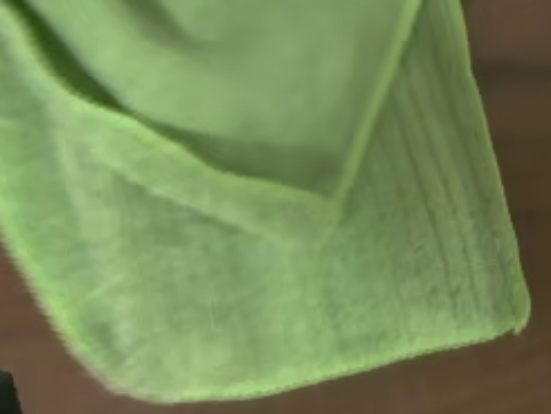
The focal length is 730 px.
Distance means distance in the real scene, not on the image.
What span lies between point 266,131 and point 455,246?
6.9 cm

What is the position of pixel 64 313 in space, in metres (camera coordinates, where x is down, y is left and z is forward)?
(0.032, 0.063, 0.229)

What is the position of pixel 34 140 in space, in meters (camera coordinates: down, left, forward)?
(-0.021, 0.074, 0.234)

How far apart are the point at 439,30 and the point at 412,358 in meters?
0.110

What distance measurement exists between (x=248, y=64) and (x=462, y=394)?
12.2 centimetres

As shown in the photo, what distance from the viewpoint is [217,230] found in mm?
227

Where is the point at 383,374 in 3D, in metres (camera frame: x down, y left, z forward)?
(0.051, -0.033, 0.224)

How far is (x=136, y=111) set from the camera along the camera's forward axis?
22.8cm

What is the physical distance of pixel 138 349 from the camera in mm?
224

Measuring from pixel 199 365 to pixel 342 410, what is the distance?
4.5cm

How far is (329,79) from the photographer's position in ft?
0.769

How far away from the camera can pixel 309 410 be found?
0.728ft

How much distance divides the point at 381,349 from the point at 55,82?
5.03 inches

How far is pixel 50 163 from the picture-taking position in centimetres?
23.3

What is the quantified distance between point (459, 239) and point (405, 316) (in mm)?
30

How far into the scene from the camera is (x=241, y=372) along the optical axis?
0.727 ft

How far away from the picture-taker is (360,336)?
222 millimetres

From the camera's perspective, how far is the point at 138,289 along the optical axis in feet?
0.744
